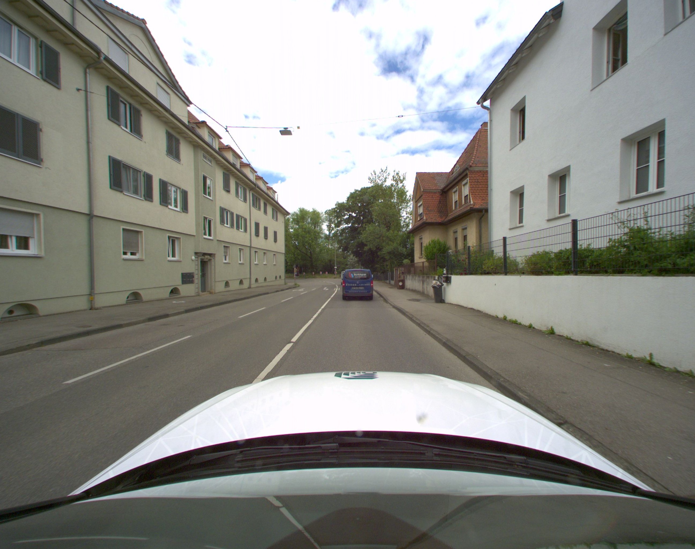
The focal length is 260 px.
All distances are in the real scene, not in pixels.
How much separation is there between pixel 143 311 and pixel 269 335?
22.3ft

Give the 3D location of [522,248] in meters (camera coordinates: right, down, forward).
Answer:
(5.80, -0.81, 8.86)

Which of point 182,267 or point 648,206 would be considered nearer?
point 648,206

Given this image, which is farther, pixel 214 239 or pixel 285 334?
pixel 214 239

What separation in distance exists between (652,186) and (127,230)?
59.6 ft

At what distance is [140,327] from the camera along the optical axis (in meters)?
7.99

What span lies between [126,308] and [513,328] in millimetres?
13828

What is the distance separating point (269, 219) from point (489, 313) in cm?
2949

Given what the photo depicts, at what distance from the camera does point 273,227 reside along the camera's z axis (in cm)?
3442

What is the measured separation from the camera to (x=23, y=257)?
8.29 meters

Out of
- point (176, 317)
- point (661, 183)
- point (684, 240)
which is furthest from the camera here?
point (176, 317)

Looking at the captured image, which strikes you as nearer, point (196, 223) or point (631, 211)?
point (631, 211)

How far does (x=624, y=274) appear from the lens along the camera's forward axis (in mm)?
5007

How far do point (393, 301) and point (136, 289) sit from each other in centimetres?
1271

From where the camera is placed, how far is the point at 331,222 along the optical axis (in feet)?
254

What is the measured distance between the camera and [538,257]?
7.07 metres

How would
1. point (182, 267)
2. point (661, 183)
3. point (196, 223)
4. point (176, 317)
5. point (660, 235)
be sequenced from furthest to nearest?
point (196, 223) > point (182, 267) > point (176, 317) > point (661, 183) > point (660, 235)

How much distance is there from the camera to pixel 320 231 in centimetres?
6952

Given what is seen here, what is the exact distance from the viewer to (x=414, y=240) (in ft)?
90.9

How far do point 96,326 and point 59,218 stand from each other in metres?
5.01

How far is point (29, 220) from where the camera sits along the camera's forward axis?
8566 mm

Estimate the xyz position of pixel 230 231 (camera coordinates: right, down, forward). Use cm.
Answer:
(-1041, -350, 2218)

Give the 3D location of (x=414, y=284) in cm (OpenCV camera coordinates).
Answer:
(457, 82, 1903)
